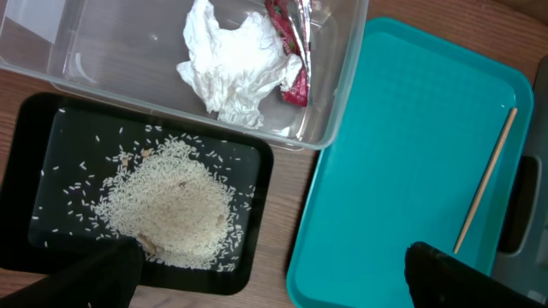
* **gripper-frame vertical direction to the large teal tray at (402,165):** down
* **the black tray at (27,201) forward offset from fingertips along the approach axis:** 0.186 m
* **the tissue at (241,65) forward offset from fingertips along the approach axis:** 0.271 m
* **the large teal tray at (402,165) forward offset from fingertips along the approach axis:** 0.282 m
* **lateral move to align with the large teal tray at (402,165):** right 0.185 m
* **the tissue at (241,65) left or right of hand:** left
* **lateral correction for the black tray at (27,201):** left
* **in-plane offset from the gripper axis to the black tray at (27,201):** left 0.281 m, then down 0.113 m
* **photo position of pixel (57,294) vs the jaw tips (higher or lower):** lower
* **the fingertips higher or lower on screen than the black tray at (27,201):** lower
